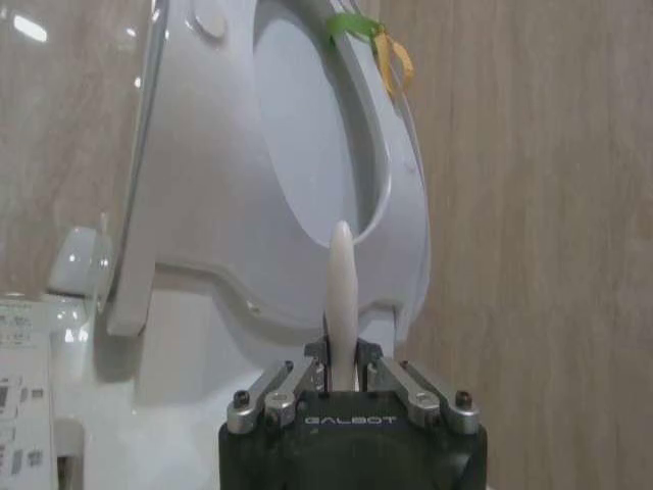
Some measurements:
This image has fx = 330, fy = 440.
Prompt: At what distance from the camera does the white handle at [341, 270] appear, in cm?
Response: The white handle at [341, 270] is at a depth of 19.4cm.

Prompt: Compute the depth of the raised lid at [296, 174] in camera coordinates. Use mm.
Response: The distance from the camera to the raised lid at [296, 174] is 419mm.

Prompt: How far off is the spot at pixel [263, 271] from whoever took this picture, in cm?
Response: The spot at pixel [263, 271] sits 31.1cm from the camera.

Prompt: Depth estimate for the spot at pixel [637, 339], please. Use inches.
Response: The range from the camera to the spot at pixel [637, 339] is 20.6in.

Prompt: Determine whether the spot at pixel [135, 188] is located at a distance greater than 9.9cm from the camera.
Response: yes

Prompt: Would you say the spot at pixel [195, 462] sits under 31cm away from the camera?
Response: yes

